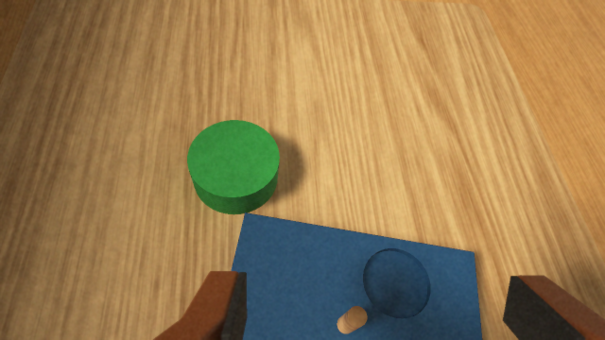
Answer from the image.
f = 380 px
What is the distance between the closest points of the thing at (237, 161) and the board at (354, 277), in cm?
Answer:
0.5
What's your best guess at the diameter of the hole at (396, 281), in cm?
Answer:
3.9
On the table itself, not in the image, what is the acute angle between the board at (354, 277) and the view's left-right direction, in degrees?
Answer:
8
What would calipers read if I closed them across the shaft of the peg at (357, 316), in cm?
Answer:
0.9
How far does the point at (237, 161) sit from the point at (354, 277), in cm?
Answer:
9.5
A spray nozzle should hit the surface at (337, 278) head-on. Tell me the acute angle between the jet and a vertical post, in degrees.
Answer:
0
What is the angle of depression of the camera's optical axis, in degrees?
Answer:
60
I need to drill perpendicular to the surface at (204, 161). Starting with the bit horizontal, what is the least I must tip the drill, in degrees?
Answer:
90
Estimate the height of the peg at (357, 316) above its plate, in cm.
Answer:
2.7
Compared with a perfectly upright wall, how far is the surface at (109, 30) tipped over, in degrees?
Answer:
90
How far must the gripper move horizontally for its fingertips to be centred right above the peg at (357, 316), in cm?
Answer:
0.9
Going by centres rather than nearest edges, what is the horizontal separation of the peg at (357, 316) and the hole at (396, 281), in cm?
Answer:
3.8
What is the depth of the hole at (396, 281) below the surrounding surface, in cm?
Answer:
0.5
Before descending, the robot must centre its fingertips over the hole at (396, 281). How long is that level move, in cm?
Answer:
4.6
